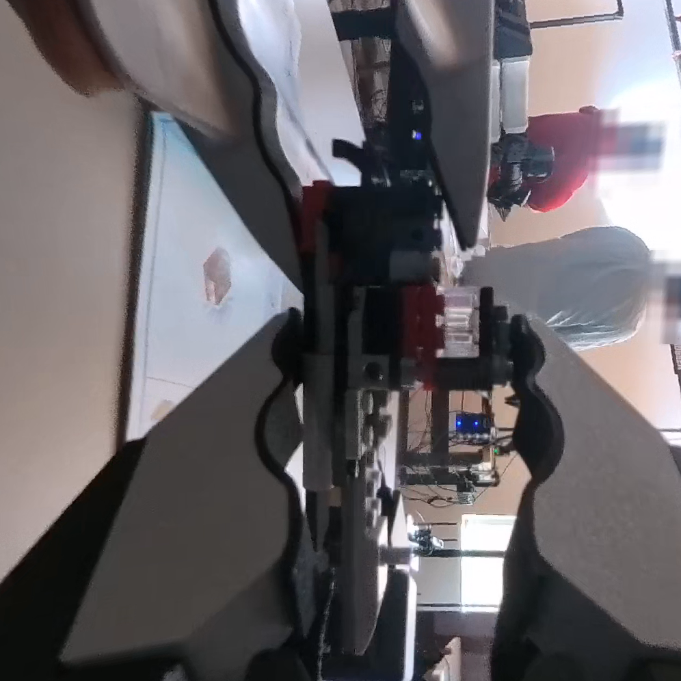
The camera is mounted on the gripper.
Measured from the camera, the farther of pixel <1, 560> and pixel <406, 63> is pixel <1, 560>.
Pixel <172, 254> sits 231 millimeters from the camera.
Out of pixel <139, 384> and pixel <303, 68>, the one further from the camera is pixel <303, 68>.
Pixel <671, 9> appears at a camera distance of 4788 millimeters.
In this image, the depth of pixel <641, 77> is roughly 4684 millimeters.
